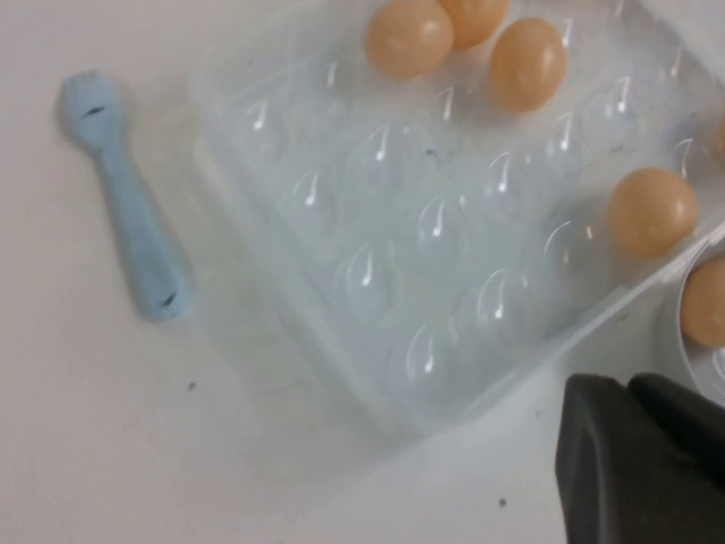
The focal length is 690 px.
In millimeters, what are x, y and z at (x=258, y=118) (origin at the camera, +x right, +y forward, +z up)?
(-62, 406, 94)

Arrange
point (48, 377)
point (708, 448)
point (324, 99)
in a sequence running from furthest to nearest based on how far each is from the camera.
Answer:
point (324, 99) > point (48, 377) > point (708, 448)

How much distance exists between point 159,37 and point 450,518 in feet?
1.075

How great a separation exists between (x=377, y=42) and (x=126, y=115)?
0.501ft

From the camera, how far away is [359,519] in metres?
0.328

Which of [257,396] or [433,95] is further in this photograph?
[433,95]

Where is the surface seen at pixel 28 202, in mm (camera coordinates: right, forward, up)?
(-184, 381, 42)

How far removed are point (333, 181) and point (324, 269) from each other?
0.055 metres

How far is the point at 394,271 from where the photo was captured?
0.376 meters

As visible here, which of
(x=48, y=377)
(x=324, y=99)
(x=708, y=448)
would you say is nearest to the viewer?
(x=708, y=448)

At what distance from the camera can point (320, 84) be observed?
420 mm

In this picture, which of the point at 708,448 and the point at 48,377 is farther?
the point at 48,377

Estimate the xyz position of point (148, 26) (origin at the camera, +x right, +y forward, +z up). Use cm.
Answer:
(-13.4, 43.2, 15.7)

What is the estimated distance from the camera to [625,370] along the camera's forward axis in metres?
0.361

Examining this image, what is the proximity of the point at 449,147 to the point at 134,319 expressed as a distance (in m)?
0.202

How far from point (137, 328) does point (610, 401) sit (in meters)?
0.299

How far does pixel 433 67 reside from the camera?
1.321 feet

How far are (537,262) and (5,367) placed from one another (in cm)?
28.2

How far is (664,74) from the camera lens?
1.428 ft

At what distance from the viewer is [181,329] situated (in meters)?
0.359

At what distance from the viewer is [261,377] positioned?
0.351 metres

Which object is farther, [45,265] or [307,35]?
[307,35]

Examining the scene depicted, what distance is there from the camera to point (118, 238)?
37.6 cm
